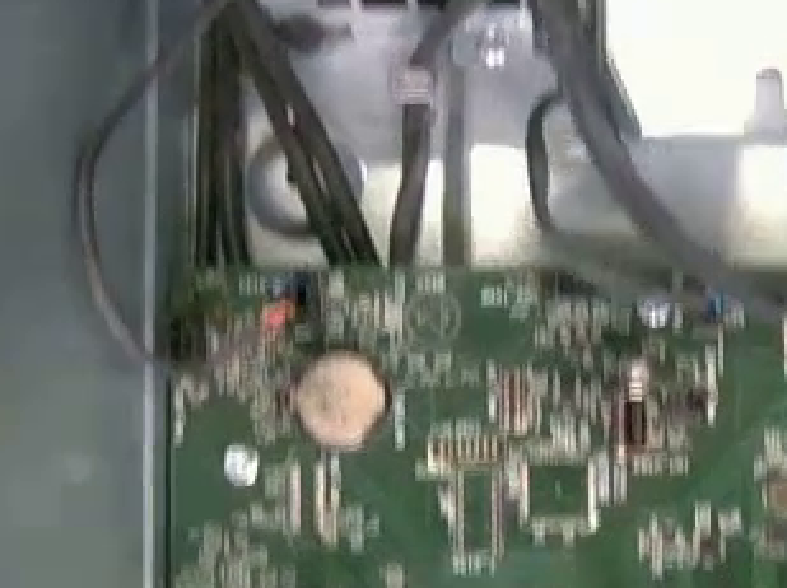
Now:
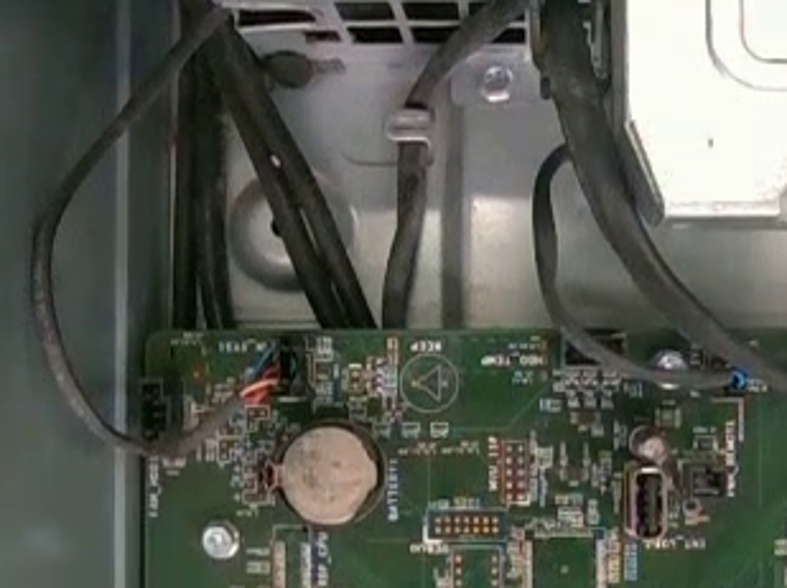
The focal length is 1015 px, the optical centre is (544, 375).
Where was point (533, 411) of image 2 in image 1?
[529, 343]
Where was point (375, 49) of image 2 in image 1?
[383, 16]
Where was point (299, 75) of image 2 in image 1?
[312, 40]
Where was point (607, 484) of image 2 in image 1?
[597, 411]
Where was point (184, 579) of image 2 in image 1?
[207, 501]
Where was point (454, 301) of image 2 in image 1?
[455, 248]
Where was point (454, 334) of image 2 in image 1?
[456, 271]
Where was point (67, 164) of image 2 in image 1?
[104, 110]
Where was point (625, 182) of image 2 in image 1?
[607, 107]
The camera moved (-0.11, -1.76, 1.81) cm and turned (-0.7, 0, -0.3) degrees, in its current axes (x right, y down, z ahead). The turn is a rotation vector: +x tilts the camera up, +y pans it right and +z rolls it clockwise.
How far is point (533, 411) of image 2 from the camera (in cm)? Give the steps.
Same point in image 1: (529, 343)
Lens distortion: small
Without the rotation = (529, 343) rotated by (0.7, 0, 0.3) degrees = (529, 331)
Parallax in y = 331 − 411 = -80 px
Pixels from centre = 331 − 375 = -44 px
Depth = (focal length × move down − pixels from centre × move ahead) / parallax = (1015 × (-1.76) − (-44) × 1.81) / (-80) = (-1786.4 − (-79.64)) / (-80) = -1706.76 / (-80) = 21.3 cm
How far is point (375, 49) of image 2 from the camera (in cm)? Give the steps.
Same point in image 1: (383, 16)
Lens distortion: small
Without the rotation = (383, 16) rotated by (0.7, 0, 0.3) degrees = (384, 1)
Parallax in y = 1 − 49 = -48 px
Pixels from centre = 1 − 375 = -374 px
Depth = (focal length × move down − pixels from centre × move ahead) / parallax = (1015 × (-1.76) − (-374) × 1.81) / (-48) = (-1786.4 − (-676.94)) / (-48) = -1109.46 / (-48) = 23.1 cm
